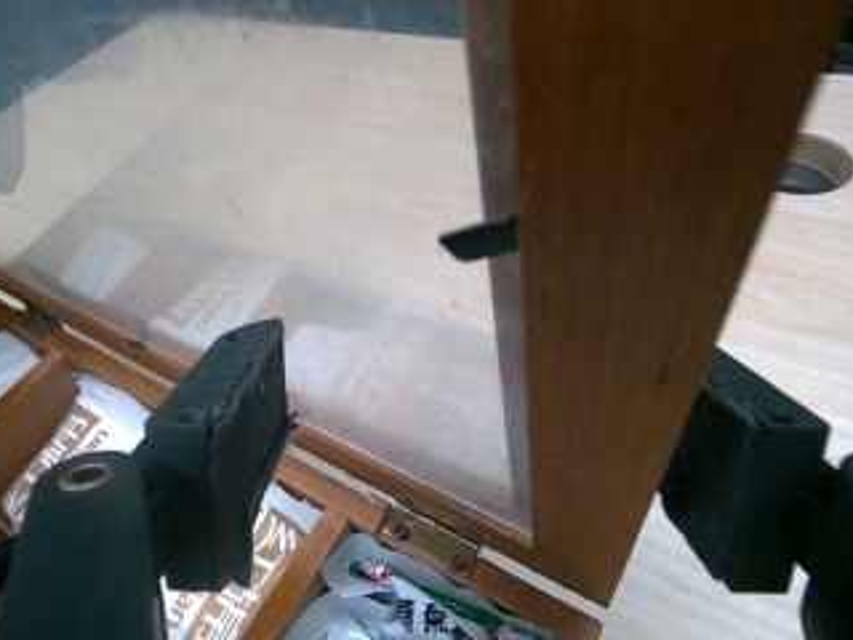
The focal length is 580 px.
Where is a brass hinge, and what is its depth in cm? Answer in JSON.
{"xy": [446, 545], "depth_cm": 13.9}
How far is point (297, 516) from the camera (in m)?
0.16
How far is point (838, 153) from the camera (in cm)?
27.3
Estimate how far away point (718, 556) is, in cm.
7.3
